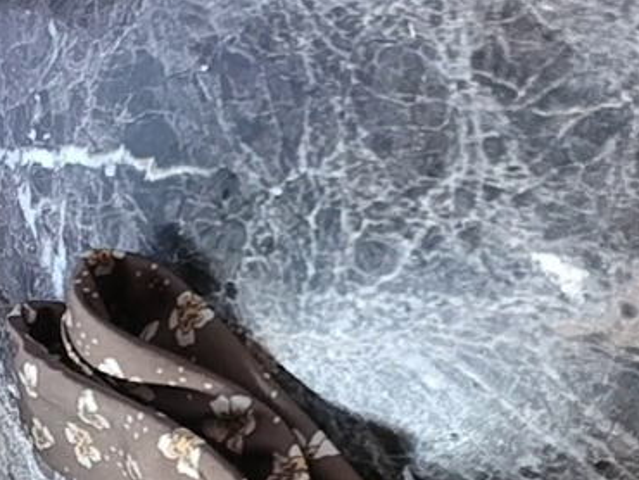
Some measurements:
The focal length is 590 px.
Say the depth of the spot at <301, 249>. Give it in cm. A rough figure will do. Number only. 10
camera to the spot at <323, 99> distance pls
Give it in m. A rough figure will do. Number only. 0.10
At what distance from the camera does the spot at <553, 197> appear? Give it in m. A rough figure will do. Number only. 0.07
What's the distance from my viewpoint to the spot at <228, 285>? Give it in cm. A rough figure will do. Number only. 11
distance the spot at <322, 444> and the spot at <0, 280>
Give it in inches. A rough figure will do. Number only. 6
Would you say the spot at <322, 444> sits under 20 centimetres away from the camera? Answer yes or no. Yes
